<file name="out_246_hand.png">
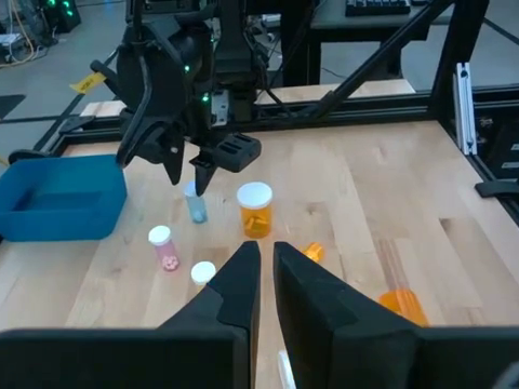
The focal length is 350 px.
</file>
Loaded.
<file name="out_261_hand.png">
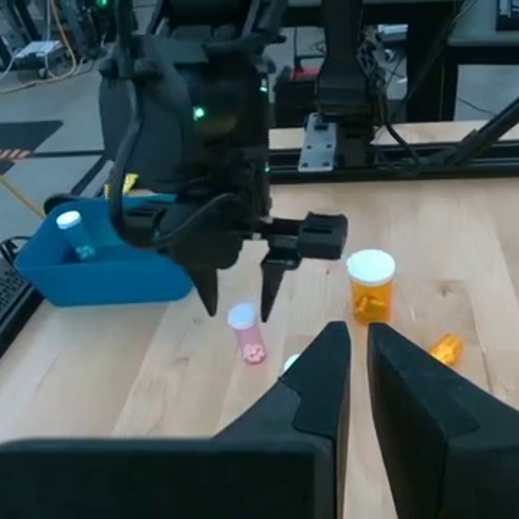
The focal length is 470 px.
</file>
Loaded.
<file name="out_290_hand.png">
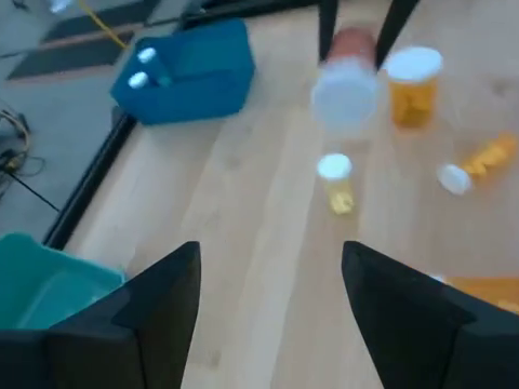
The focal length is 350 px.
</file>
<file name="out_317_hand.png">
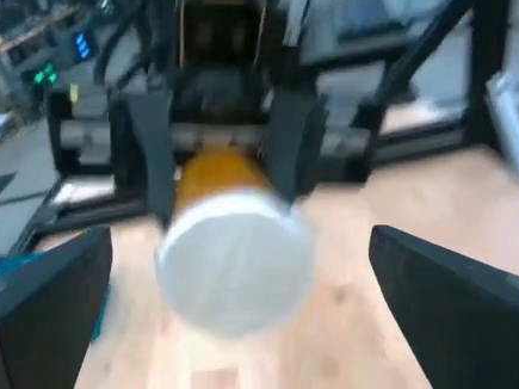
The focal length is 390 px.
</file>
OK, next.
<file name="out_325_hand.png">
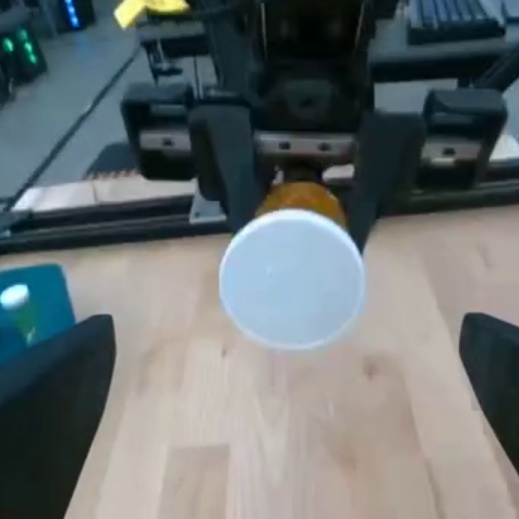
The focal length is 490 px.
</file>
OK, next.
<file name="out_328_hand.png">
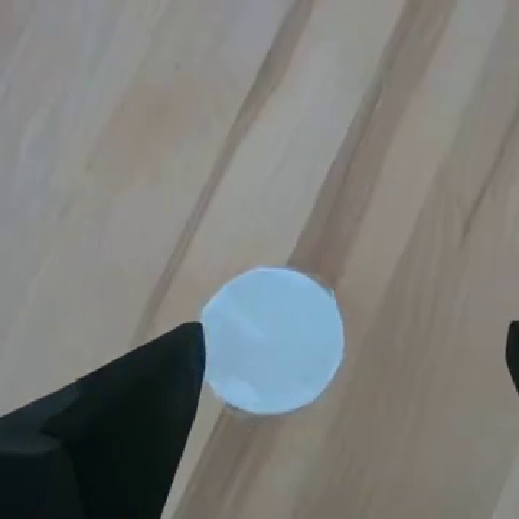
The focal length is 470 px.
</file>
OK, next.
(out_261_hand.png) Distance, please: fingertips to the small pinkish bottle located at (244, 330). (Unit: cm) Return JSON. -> {"result_cm": 31.5}
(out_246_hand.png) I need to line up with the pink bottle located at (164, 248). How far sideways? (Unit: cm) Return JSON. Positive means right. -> {"right_cm": -9.5}
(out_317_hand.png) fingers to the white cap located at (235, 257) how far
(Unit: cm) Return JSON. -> {"result_cm": 0.4}
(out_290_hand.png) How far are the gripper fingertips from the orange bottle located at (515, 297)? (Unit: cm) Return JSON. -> {"result_cm": 22.6}
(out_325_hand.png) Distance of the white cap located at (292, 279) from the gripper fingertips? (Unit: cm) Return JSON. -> {"result_cm": 3.8}
